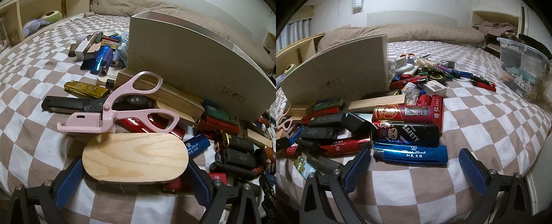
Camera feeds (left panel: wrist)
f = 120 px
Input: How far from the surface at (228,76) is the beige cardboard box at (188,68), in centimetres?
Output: That's roughly 6.6 centimetres.
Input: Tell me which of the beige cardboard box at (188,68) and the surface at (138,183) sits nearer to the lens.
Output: The surface at (138,183) is closest.
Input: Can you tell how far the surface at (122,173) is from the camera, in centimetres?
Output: The depth is 8.1 centimetres.
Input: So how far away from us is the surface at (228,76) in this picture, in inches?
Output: The depth is 5.2 inches.
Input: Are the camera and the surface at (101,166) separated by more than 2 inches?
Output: yes
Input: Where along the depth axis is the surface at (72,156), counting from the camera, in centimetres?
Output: Around 10.1 centimetres.
